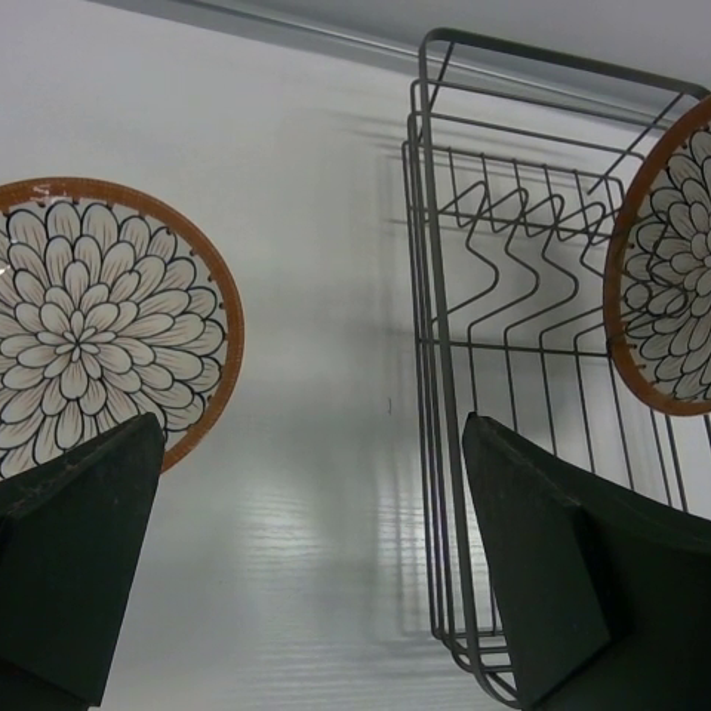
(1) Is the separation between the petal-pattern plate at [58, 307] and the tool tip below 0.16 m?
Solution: no
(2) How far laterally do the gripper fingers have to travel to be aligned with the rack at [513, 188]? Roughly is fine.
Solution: 0.16 m right
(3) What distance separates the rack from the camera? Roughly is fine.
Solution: 0.50 m
